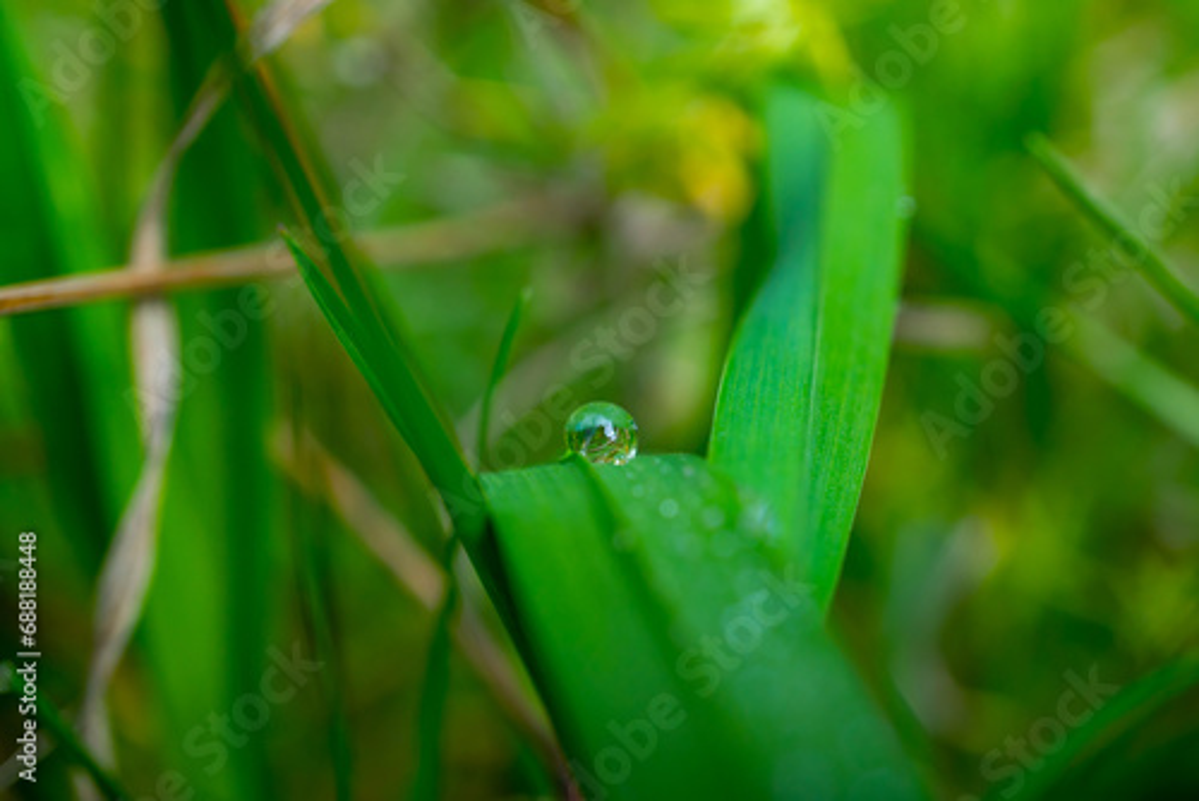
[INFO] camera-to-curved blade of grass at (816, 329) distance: 3 in
